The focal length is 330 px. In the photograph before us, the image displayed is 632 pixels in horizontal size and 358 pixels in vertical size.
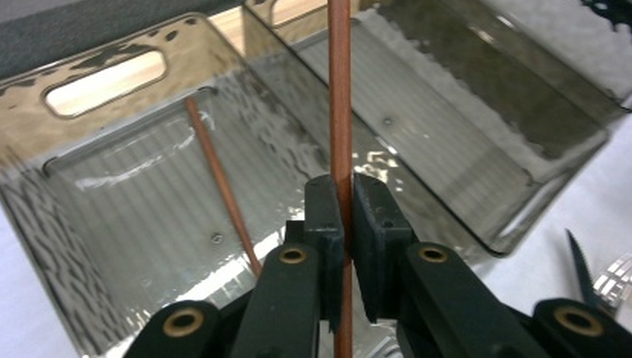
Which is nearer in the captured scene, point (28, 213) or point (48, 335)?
point (28, 213)

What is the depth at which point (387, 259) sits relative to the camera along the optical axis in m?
0.074

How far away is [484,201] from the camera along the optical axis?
290 millimetres

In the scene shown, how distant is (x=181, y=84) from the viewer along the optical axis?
0.283 metres

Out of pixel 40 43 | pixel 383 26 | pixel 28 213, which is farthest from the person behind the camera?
pixel 40 43

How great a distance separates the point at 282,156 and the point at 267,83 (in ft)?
0.207

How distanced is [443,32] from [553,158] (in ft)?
0.480

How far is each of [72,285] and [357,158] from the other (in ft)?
0.602

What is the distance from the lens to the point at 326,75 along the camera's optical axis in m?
0.331

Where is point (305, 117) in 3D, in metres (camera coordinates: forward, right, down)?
(0.261, -0.008, -0.049)

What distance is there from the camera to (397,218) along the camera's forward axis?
3.09 inches

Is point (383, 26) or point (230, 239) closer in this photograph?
point (230, 239)

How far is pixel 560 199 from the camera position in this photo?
304 millimetres

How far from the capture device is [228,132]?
285 mm

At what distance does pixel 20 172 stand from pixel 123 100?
8.4cm

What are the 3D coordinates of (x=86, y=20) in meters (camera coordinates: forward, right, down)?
(1.224, -0.855, -0.590)

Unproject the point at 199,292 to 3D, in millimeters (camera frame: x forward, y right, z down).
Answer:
(223, -79, 77)

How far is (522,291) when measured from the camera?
25.9 centimetres

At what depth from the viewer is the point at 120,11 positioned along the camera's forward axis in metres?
1.268

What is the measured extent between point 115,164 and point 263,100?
0.130 metres

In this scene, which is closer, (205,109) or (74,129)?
(74,129)

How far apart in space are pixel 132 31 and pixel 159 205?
1285 millimetres

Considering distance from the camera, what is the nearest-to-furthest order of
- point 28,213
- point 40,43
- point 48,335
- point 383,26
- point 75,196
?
point 28,213, point 48,335, point 75,196, point 383,26, point 40,43
